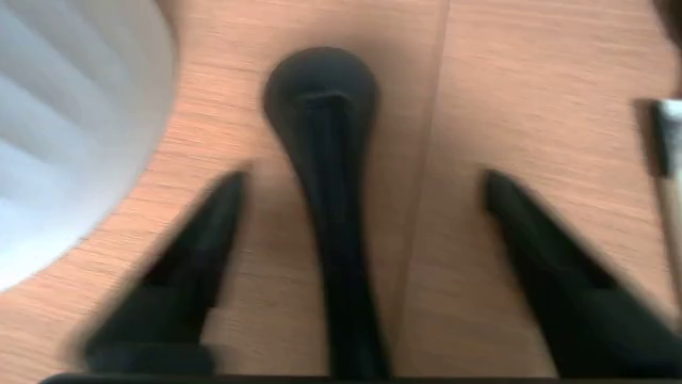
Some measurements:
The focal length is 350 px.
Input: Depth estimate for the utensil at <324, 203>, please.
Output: Depth: 0.118 m.
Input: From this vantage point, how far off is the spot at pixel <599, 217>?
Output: Roughly 0.131 m.
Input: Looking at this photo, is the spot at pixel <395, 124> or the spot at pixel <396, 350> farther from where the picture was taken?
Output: The farther one is the spot at pixel <395, 124>.
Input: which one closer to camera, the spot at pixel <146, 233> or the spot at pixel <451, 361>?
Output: It's the spot at pixel <451, 361>.
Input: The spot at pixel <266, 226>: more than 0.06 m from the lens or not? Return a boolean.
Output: true
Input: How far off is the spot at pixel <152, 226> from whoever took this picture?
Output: Around 0.136 m.
